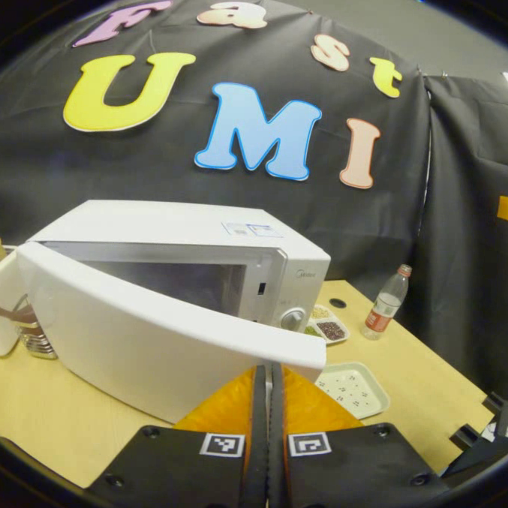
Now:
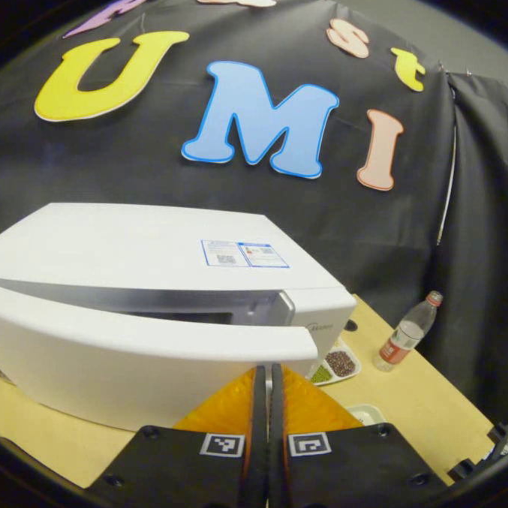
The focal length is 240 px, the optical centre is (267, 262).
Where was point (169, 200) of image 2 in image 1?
[185, 199]
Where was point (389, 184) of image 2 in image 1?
[368, 183]
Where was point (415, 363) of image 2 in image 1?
[400, 334]
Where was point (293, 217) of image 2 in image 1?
[286, 212]
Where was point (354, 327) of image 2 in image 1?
[343, 305]
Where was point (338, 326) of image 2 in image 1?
[319, 276]
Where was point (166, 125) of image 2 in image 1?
[180, 137]
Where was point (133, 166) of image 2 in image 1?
[155, 172]
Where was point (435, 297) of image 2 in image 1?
[405, 269]
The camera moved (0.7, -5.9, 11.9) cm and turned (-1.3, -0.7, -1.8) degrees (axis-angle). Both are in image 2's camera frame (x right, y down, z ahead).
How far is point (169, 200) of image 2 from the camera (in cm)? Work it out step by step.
In image 1: (185, 199)
Lens distortion: too large to triangulate
Depth by eye ≈ 48.3 cm
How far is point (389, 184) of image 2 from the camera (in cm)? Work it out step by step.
In image 1: (368, 183)
Lens distortion: too large to triangulate
Depth by eye ≈ 66.8 cm
